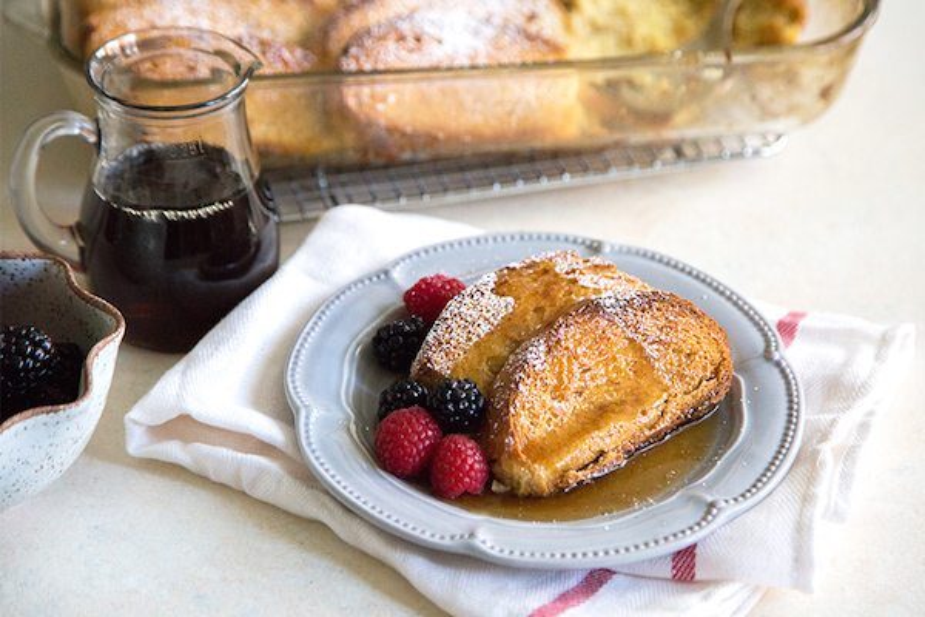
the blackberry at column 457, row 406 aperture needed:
23 millimeters
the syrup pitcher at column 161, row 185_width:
111 millimeters
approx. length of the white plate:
210 millimeters
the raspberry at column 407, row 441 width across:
23 millimeters
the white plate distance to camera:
717 millimeters
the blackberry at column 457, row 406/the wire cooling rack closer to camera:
the blackberry
